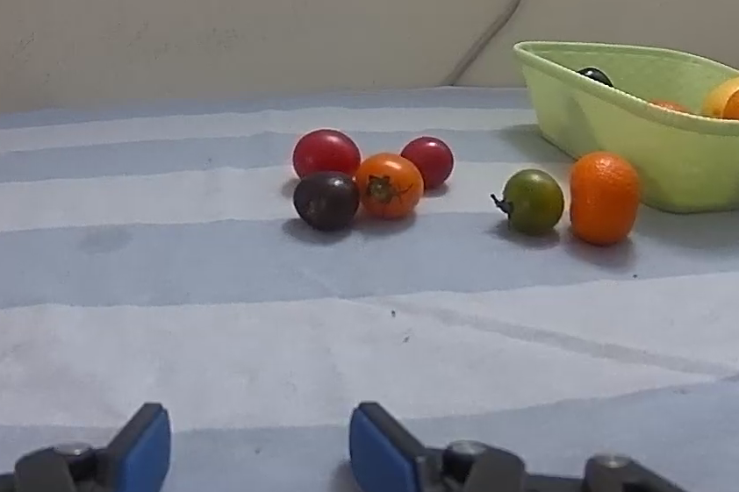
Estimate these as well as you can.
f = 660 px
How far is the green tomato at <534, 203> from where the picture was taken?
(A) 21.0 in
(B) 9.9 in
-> B
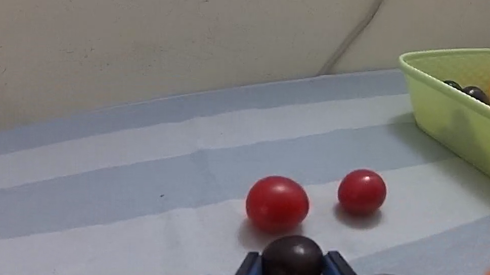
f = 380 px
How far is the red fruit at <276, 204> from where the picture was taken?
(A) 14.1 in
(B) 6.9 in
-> B
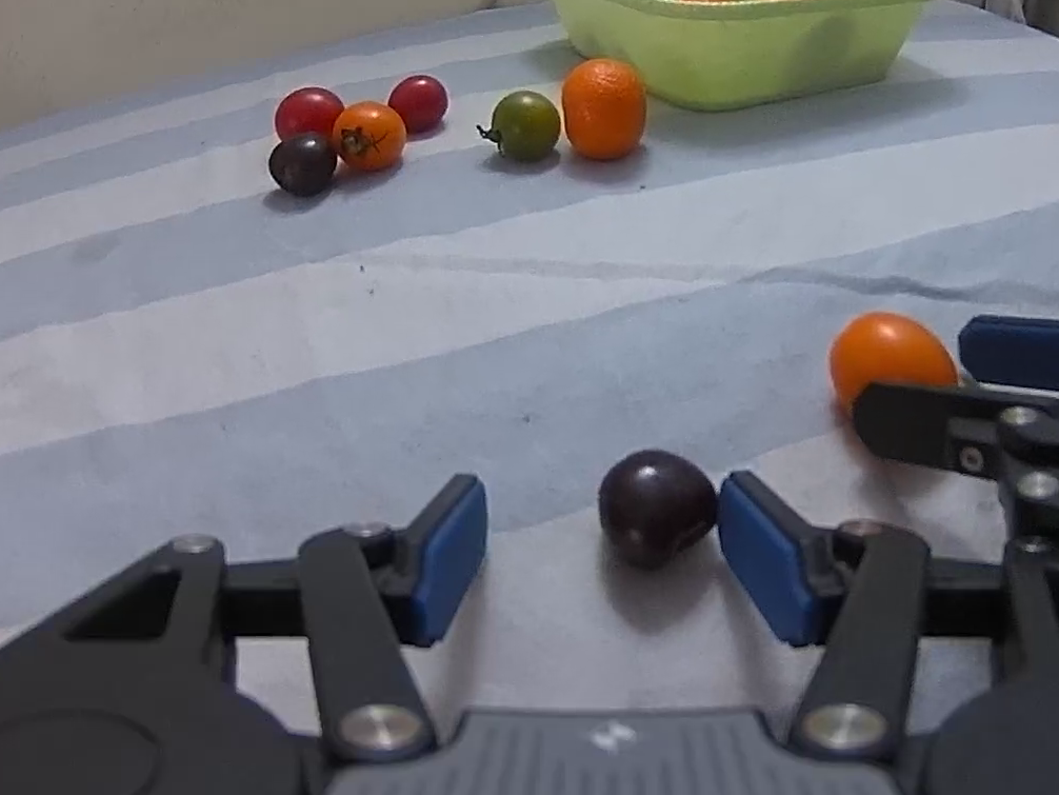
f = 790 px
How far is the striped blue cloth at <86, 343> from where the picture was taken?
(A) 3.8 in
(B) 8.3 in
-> B
